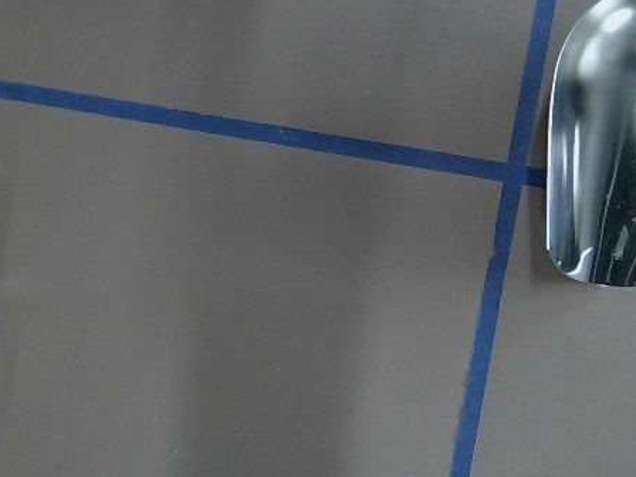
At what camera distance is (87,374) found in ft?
1.197

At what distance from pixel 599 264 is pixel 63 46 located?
308 mm

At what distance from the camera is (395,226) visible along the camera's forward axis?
1.130 feet

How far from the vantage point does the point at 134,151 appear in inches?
14.31

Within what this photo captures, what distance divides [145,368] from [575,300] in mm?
231

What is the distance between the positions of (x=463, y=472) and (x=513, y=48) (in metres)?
0.222

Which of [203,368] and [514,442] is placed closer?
[514,442]

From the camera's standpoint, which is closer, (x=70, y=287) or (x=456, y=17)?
(x=456, y=17)

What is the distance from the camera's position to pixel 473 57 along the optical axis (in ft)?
1.116

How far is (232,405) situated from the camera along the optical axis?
1.163 ft

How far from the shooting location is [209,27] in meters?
0.359

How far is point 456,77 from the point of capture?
1.119 ft

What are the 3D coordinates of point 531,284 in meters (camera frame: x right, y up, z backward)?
(0.111, -0.024, -0.335)

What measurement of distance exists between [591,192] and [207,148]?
0.199 m

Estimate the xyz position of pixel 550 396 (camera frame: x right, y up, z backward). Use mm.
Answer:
(120, -82, -333)

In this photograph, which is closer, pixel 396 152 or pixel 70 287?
pixel 396 152

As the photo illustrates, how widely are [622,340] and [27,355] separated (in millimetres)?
318

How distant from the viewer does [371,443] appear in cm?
34.4

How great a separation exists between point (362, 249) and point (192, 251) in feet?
0.303

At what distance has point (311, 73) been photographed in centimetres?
35.1

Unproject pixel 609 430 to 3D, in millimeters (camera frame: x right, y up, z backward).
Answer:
(149, -99, -328)
